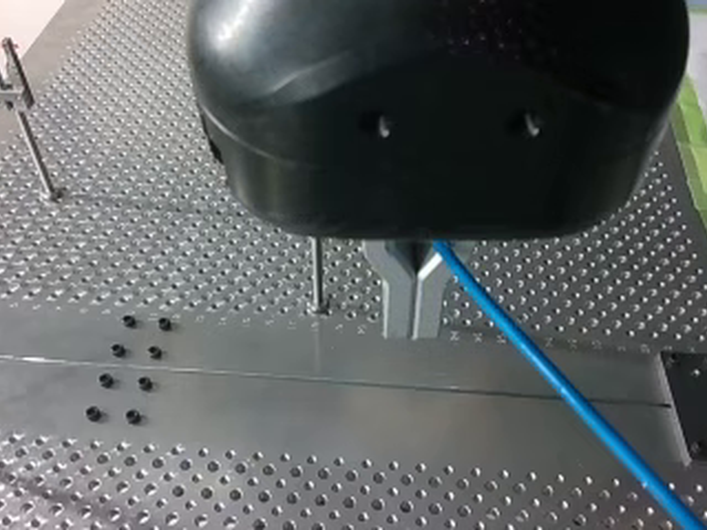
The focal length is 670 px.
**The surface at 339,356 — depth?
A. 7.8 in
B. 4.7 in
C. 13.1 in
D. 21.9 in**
D

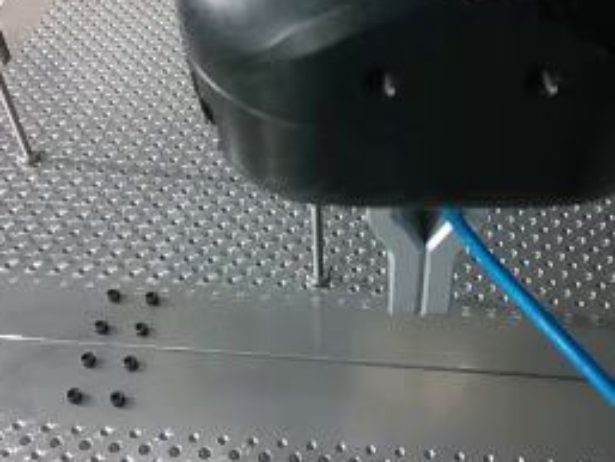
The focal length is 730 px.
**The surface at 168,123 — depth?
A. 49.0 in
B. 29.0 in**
B

